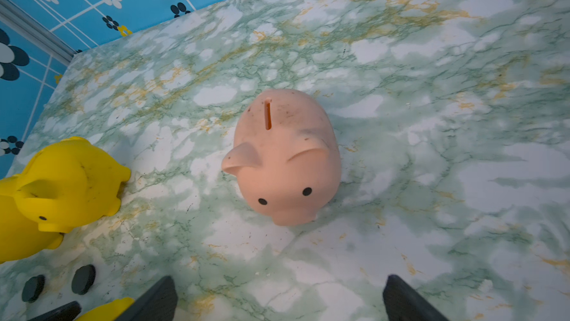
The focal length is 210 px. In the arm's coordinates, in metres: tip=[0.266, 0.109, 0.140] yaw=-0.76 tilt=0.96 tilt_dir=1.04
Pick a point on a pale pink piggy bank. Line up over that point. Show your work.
Pale pink piggy bank: at (282, 160)
Spot straight below the gripper: (316, 284)
Offset right in the image ~ -0.004 m
Offset up in the image ~ 0.074 m
Image right, in the arm's axes = (cos(yaw), sin(yaw)) = (cos(-0.76), sin(-0.76)) = (0.725, -0.689)
Image up, in the arm's axes = (-sin(yaw), cos(yaw)) = (0.689, 0.725)
Move = offset right * image right + offset up * image up = -0.004 * (0.725, -0.689) + 0.074 * (0.689, 0.725) = (0.048, 0.056) m
Target = tip + move = (0.266, 0.109) + (0.048, 0.056) = (0.314, 0.165) m
Distance to move = sqrt(0.048**2 + 0.056**2) = 0.074 m
Lined up before the move (within 0.02 m)? 0.074 >= 0.02, so no
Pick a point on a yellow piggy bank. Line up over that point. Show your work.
Yellow piggy bank: at (64, 191)
Spot straight below the gripper: (316, 284)
Offset right in the image ~ -0.298 m
Offset up in the image ~ 0.092 m
Image right, in the arm's axes = (cos(yaw), sin(yaw)) = (cos(-0.76), sin(-0.76)) = (0.725, -0.689)
Image up, in the arm's axes = (-sin(yaw), cos(yaw)) = (0.689, 0.725)
Move = offset right * image right + offset up * image up = -0.298 * (0.725, -0.689) + 0.092 * (0.689, 0.725) = (-0.153, 0.272) m
Target = tip + move = (0.266, 0.109) + (-0.153, 0.272) = (0.113, 0.381) m
Distance to move = sqrt((-0.153)**2 + 0.272**2) = 0.312 m
Lined up before the move (within 0.02 m)? 0.312 >= 0.02, so no
